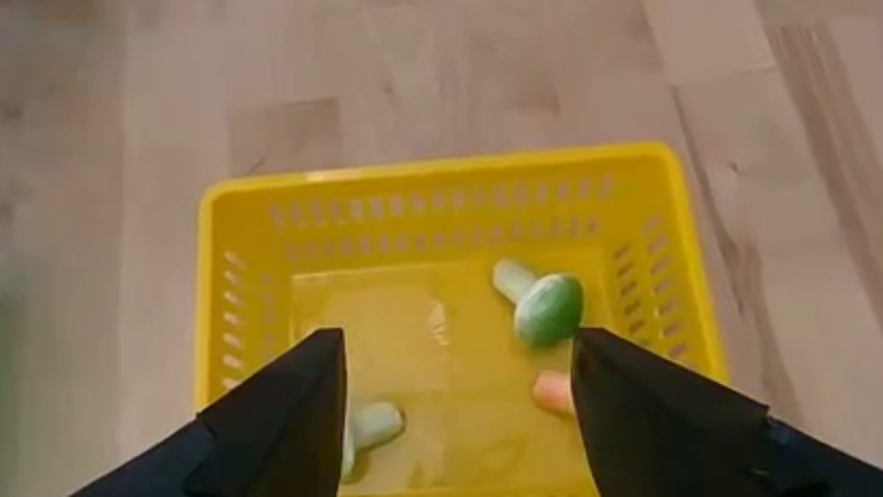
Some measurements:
Would the hand remain short of the green mushroom at pixel [549, 298] following a 30 cm forward move along its axis? Yes or no?
no
How far must the fingertips go to be at the yellow basket at pixel [356, 250]? Use a full sentence.
Distance from the claw tips to the yellow basket at pixel [356, 250] is estimated at 16 cm.
In this wrist-cam shot, is the green mushroom at pixel [549, 298] on the left or the right side of the fingers? Use a full sentence.
To line up with the green mushroom at pixel [549, 298], the gripper must shift right.
